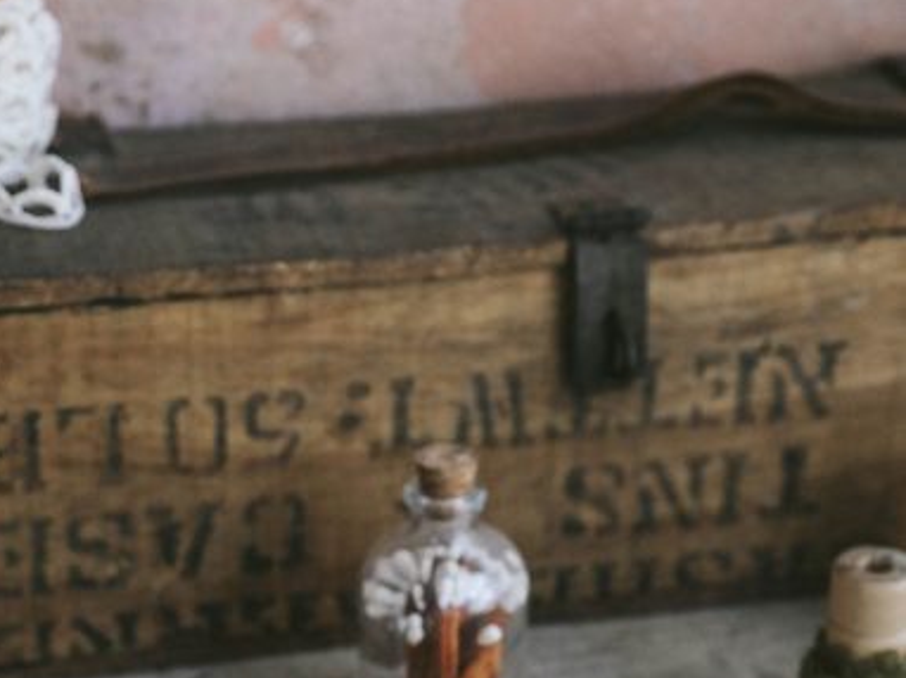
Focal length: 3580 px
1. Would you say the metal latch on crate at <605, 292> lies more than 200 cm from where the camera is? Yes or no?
no
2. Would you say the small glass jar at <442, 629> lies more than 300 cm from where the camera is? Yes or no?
no
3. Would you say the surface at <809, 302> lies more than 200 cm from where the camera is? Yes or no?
no
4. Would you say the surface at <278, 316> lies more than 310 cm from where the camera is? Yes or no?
no
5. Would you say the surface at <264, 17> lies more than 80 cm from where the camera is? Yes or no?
yes
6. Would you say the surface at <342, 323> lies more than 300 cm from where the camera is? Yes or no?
no
